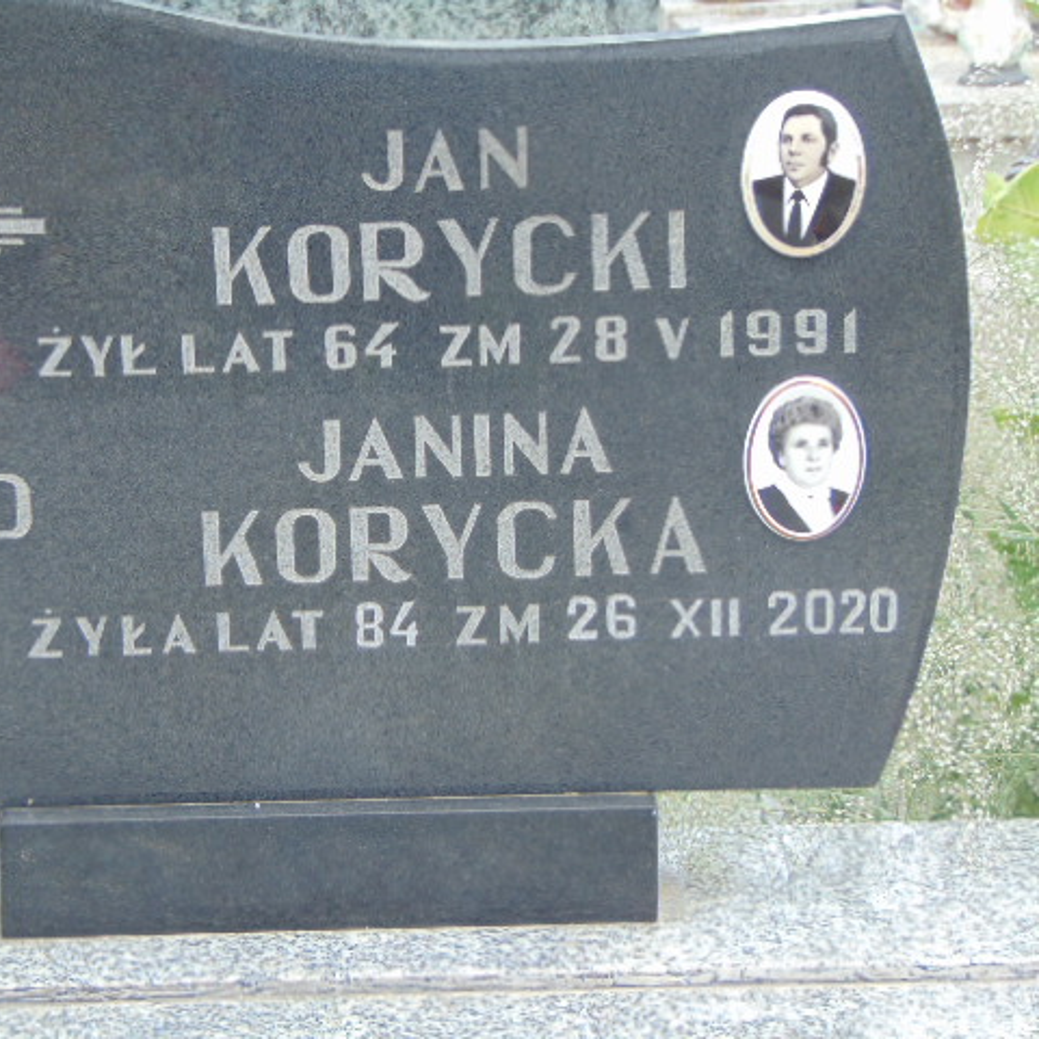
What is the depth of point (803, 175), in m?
3.075
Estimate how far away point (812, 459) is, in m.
3.115
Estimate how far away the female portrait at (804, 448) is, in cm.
312.0
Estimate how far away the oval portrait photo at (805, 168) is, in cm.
308.0
